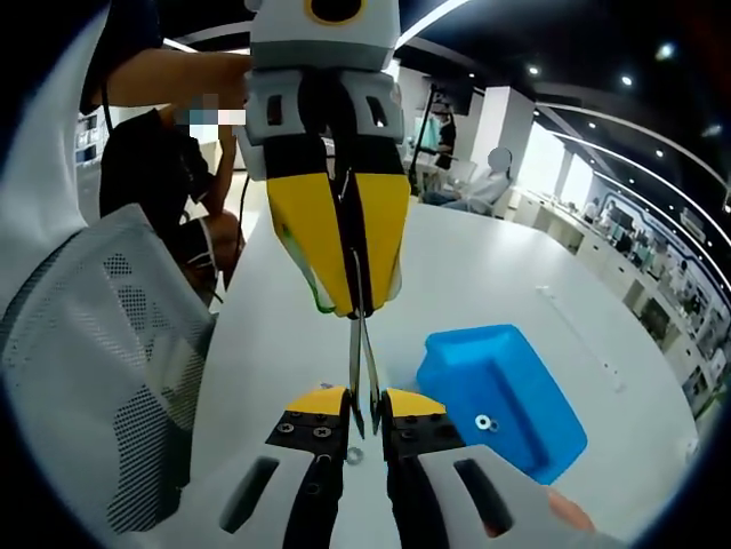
Prompt: Checking: how far is point column 569, row 240 from point column 478, row 222?
A: 0.76 meters
B: 2.80 meters
C: 1.45 meters
Response: B

Prompt: Which is nearer to the camera, would you say: point column 451, row 103 or point column 377, row 450?
A: point column 451, row 103
B: point column 377, row 450
Response: B

Prompt: Relative to point column 478, row 222, how far back does point column 569, row 240 sit?
A: 3.50 meters
B: 7.67 meters
C: 1.60 meters
D: 0.73 meters
Response: C

Prompt: Point column 358, row 312 or point column 420, row 158, farther from camera?
A: point column 420, row 158
B: point column 358, row 312
Response: A

Prompt: Measure how far point column 446, row 144 and point column 377, row 450 are from each other.
A: 1.28 meters
B: 2.51 meters
C: 4.94 meters
D: 9.69 meters
Response: B

Prompt: distance point column 420, row 158 and point column 358, row 312
A: 1.12 meters
B: 2.36 meters
Response: B

